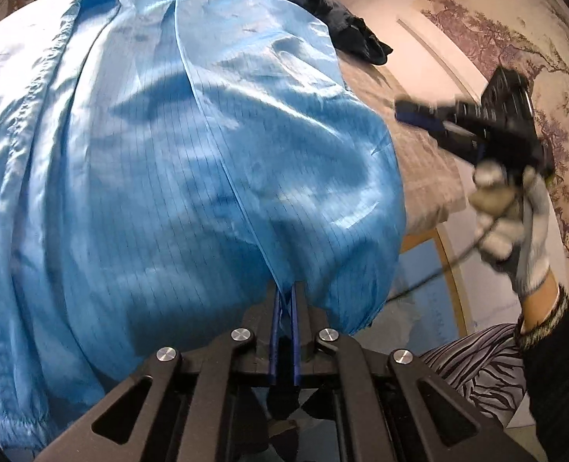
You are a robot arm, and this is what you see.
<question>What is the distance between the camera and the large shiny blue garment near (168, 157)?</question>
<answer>4.6 inches</answer>
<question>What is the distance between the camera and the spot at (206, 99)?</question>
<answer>5.3 inches</answer>
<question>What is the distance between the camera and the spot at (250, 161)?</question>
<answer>5.2 inches</answer>
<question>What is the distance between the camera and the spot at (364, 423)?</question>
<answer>1.5 inches</answer>
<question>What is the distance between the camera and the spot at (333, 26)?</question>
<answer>12.3 inches</answer>
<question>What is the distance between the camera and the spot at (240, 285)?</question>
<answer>4.4 inches</answer>
